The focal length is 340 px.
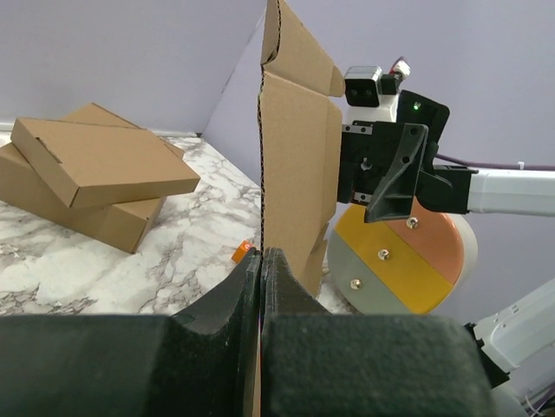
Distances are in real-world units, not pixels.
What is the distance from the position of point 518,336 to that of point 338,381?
1.780 feet

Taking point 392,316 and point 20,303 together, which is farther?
point 20,303

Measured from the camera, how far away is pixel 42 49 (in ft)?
1.685

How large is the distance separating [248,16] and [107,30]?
1.204 ft

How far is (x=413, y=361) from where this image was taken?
3.1cm

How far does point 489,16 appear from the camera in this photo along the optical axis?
0.659 metres

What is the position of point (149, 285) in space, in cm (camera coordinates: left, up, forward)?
(16.7, -9.2, 43.2)

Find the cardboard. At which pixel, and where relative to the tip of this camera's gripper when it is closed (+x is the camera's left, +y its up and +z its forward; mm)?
[295, 156], offset (-15, 48, 32)

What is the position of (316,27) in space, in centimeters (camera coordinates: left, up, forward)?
(-8.4, 44.3, 80.6)

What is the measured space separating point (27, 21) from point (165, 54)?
261mm

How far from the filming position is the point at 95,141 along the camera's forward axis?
1.459 ft

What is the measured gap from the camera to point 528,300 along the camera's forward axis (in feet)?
1.515

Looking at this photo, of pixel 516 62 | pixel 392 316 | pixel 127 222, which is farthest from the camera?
pixel 516 62

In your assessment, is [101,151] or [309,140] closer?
[309,140]

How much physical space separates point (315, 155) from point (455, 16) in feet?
2.197

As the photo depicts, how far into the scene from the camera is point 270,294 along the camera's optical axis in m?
0.092

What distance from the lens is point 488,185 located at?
0.418 m

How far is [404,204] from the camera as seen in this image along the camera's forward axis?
368 mm
